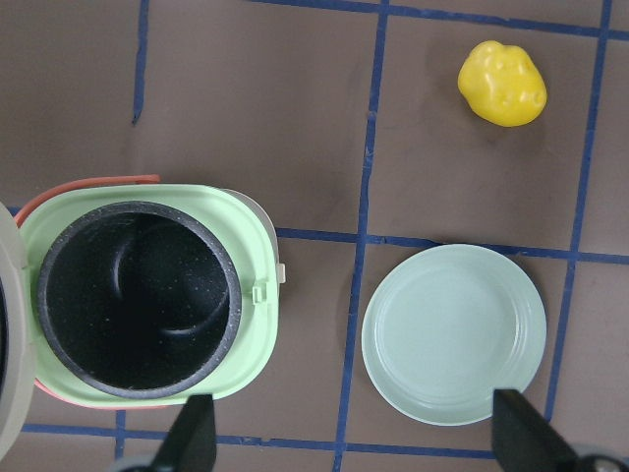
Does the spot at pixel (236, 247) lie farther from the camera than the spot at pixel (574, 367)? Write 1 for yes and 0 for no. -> 0
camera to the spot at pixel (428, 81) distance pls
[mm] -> 481 mm
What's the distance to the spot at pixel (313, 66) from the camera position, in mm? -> 475 mm
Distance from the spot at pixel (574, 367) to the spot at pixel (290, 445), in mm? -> 339 mm
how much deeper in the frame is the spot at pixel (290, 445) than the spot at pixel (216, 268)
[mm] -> 87 mm
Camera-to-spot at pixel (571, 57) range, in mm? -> 484 mm
